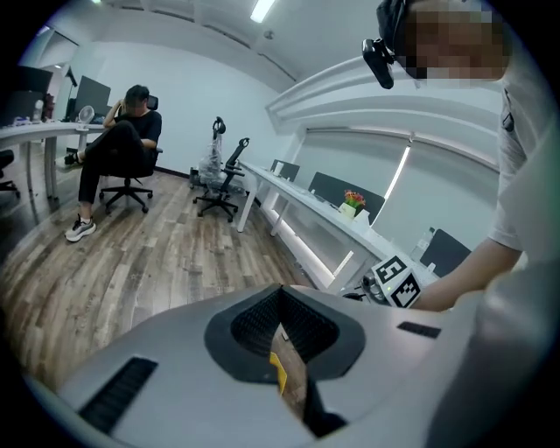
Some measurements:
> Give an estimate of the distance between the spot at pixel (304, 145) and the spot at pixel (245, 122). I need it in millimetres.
About 1372 millimetres.
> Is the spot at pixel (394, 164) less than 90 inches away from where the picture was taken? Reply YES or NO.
YES.
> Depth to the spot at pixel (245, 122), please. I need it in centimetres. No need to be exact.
About 235 centimetres.
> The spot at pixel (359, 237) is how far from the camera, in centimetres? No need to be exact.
About 42 centimetres.
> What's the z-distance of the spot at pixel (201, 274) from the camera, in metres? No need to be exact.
About 0.83 metres.
